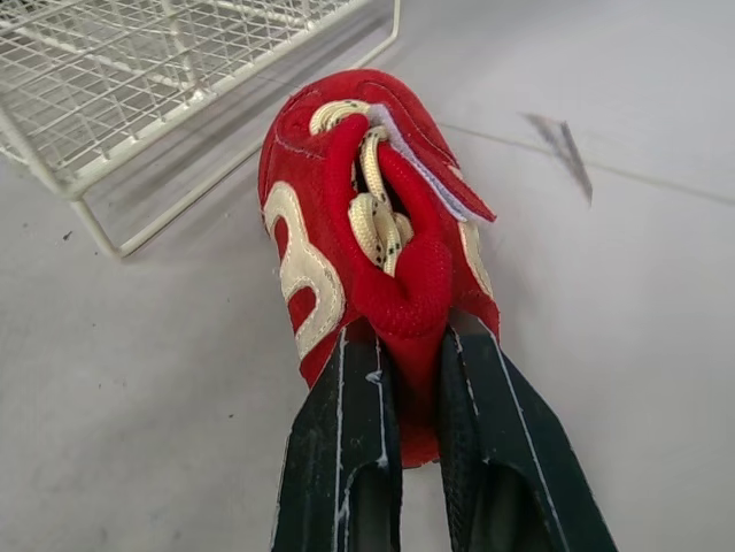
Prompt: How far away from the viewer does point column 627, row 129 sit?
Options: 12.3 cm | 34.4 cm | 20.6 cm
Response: 20.6 cm

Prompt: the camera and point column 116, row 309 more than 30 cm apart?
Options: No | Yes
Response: No

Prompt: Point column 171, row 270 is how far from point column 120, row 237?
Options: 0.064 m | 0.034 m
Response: 0.034 m

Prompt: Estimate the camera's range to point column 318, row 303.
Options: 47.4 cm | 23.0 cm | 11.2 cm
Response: 11.2 cm

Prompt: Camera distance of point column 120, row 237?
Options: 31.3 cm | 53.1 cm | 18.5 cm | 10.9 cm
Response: 18.5 cm

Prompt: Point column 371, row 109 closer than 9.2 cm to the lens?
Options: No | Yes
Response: No

